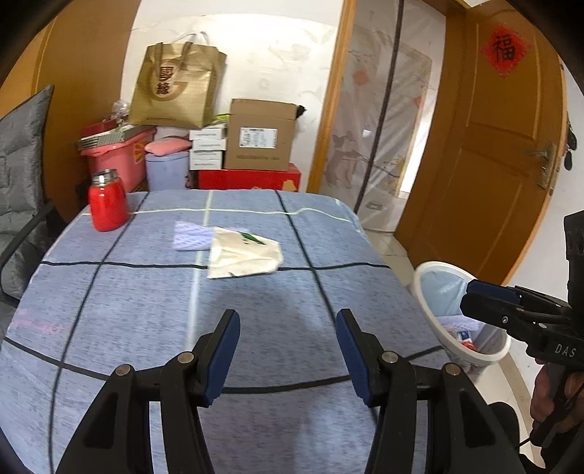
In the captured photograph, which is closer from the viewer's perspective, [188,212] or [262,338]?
[262,338]

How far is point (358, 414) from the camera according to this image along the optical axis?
155 mm

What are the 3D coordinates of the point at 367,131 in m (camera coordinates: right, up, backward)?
(0.474, 0.749, -1.153)

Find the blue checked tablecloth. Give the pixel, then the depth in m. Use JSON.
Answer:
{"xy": [146, 314], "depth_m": 0.205}

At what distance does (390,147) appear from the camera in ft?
4.034

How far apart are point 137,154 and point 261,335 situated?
81.1 centimetres

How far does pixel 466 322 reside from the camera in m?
0.343

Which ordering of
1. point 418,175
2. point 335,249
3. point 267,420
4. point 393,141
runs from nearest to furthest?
point 267,420
point 335,249
point 393,141
point 418,175

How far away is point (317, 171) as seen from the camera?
1001mm

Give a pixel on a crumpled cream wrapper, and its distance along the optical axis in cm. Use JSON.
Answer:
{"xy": [245, 257], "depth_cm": 27.6}

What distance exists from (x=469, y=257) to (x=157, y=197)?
1.176 metres

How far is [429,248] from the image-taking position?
115.8 cm

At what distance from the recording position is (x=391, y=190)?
1.424 meters

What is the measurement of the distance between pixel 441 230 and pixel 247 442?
4.312 feet

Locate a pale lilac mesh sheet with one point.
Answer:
(190, 235)

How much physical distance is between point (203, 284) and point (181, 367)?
0.201m

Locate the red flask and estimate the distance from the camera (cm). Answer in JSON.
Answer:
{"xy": [108, 202], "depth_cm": 29.2}

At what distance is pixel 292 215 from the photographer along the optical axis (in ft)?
1.441

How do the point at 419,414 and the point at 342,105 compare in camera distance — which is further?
the point at 342,105

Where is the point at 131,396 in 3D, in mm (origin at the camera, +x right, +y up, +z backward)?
(-53, -48, -50)

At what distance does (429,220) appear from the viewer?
1186 millimetres
